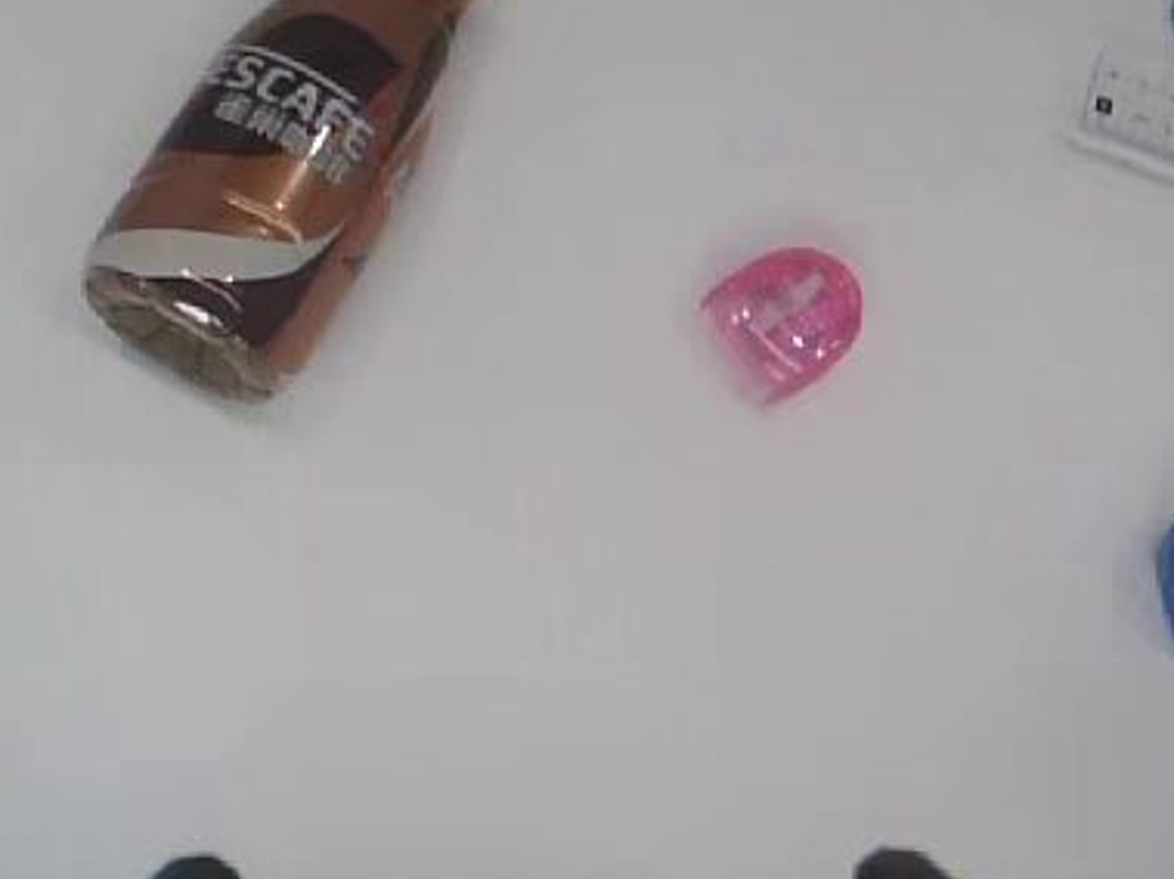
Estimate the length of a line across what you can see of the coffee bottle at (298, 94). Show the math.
Physical size ≈ 5.3 cm
Opposite edges: (225, 50), (413, 163)
Size in the image = sqrt((413 - 225)^2 + (163 - 50)^2) = 219 px
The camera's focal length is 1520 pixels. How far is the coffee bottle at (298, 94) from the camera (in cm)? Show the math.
Depth = focal length * physical size / size in the image = 1520 * 5.3 / 219 = 36.8 cm
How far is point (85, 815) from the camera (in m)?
0.380
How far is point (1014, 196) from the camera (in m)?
0.449
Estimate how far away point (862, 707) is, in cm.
41.2
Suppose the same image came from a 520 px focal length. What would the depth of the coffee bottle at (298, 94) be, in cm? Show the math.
Depth = focal length * physical size / size in the image = 520 * 5.3 / 219 = 12.6 cm
